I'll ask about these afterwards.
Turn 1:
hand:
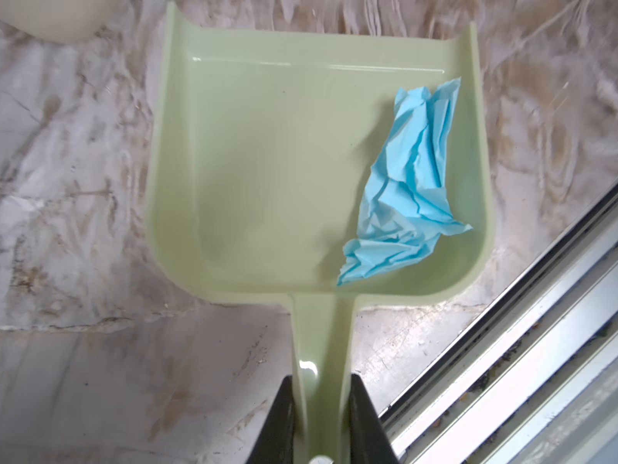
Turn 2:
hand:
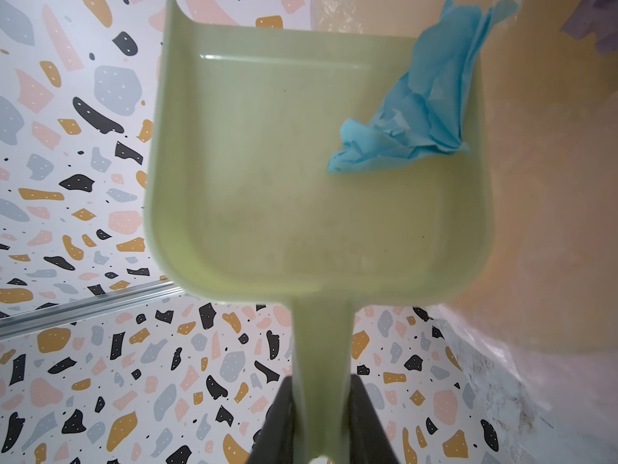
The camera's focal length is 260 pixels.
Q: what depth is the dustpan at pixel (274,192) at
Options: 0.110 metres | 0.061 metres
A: 0.110 metres
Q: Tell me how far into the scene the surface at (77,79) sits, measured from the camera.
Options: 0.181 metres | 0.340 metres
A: 0.340 metres
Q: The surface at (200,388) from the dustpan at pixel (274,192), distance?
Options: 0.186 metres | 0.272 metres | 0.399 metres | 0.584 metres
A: 0.584 metres
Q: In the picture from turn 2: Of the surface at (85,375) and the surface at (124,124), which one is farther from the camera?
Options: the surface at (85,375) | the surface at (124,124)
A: the surface at (85,375)
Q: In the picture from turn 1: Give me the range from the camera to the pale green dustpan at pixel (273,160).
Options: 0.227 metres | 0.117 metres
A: 0.117 metres
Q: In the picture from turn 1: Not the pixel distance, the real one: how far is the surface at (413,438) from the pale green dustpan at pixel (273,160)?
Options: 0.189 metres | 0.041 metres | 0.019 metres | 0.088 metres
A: 0.189 metres
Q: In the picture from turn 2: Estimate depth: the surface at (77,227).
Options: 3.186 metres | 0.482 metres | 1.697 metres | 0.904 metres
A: 0.482 metres
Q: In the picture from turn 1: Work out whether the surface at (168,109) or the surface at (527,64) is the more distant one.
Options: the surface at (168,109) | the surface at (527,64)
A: the surface at (527,64)
